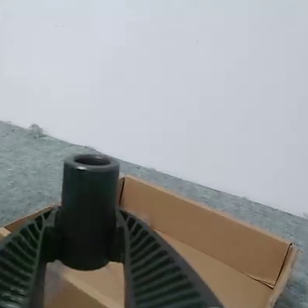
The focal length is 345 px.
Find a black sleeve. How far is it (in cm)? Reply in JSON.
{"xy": [90, 189], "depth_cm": 10.4}
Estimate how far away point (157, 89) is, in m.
0.487
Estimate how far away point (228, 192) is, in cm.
46.8
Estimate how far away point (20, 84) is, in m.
0.607
